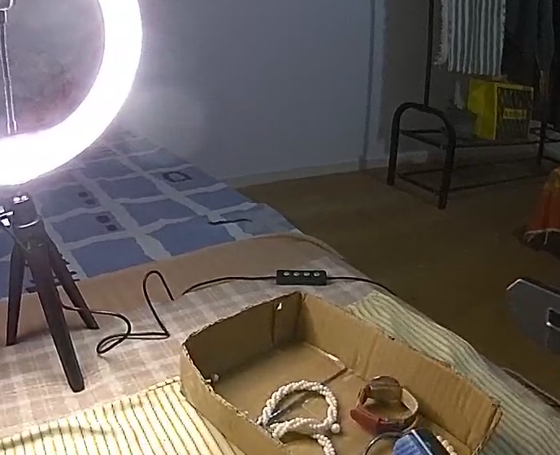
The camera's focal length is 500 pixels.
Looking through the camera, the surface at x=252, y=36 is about 1.89 metres away.
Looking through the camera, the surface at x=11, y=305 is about 0.49 metres away.
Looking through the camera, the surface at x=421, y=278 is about 1.45 metres away.
